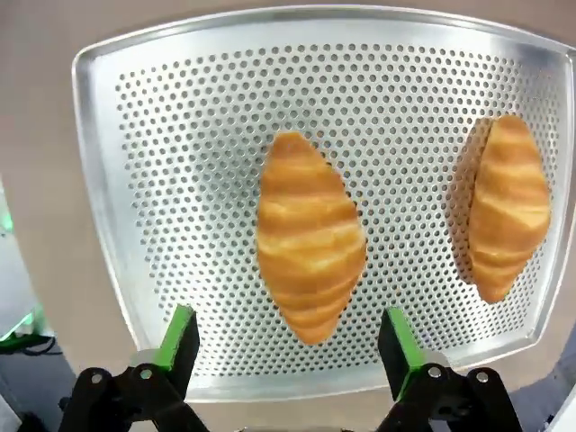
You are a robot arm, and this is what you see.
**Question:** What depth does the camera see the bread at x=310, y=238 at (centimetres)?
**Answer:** About 18.0 cm.

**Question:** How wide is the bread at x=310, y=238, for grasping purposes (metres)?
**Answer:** About 0.066 m across.

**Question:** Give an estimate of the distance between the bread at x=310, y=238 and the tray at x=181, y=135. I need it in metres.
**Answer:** They're about 0.107 m apart.

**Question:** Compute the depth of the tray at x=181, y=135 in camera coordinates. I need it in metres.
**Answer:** Maybe 0.200 m.

